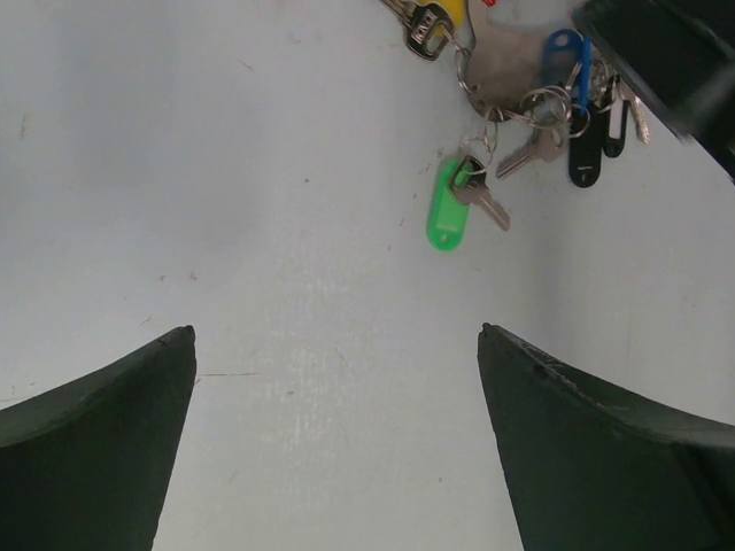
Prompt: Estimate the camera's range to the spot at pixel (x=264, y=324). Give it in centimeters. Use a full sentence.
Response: From the lens, the spot at pixel (x=264, y=324) is about 23.6 centimeters away.

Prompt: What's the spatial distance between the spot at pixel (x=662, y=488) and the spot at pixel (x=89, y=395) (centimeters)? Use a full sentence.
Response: Taking depth into account, the spot at pixel (x=662, y=488) and the spot at pixel (x=89, y=395) are 9.4 centimeters apart.

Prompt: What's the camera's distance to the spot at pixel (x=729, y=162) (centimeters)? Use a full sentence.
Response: The spot at pixel (x=729, y=162) is at a depth of 18.0 centimeters.

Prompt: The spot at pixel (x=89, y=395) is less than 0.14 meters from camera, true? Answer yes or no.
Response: Yes.

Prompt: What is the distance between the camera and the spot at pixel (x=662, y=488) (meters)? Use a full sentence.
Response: The camera sees the spot at pixel (x=662, y=488) at a depth of 0.067 meters.

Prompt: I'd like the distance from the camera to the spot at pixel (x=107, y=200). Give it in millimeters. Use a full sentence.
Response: The distance between the lens and the spot at pixel (x=107, y=200) is 197 millimeters.

